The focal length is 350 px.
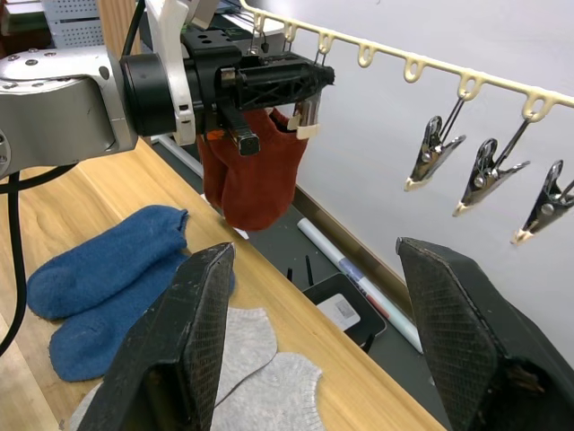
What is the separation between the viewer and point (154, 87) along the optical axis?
21.2cm

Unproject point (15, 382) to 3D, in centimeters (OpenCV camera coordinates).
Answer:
(-24.0, 15.0, 30.7)

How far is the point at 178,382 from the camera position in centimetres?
6.1

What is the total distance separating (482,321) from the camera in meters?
0.063

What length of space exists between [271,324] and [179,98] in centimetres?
26.5

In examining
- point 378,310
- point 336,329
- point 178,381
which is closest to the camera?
point 178,381

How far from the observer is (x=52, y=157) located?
20.2 cm

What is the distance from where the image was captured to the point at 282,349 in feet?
1.215

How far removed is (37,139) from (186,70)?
0.305 feet

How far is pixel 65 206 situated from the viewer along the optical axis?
1.492 ft

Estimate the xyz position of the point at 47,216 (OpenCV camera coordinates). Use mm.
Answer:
(-304, 5, 439)

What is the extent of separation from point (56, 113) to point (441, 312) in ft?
0.677

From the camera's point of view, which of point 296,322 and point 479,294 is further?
point 296,322

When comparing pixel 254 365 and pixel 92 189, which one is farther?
pixel 92 189

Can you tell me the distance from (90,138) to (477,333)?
22.0 cm

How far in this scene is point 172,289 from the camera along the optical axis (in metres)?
0.074

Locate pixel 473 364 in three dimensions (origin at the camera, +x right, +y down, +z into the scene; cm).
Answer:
(3.5, 2.8, 6.5)

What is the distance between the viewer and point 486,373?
62mm

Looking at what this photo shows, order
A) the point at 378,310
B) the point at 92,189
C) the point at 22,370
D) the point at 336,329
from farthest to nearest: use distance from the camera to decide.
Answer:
the point at 378,310
the point at 92,189
the point at 336,329
the point at 22,370

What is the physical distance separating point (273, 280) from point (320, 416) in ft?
0.515

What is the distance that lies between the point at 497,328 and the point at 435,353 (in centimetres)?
2.4

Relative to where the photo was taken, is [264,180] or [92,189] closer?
[264,180]

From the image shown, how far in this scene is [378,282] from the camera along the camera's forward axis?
1233 millimetres
